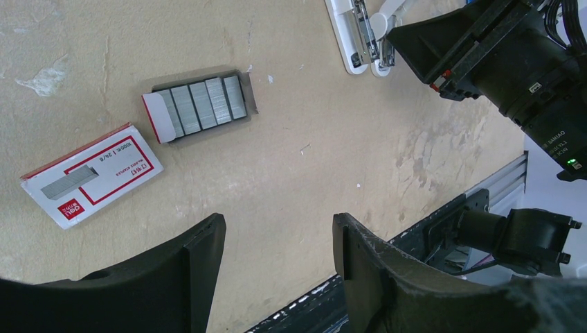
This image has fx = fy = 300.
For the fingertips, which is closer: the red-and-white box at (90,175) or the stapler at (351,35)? red-and-white box
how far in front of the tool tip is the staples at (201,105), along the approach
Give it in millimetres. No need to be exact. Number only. 107
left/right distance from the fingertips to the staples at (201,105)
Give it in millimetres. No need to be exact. left by 66
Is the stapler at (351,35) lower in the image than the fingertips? no
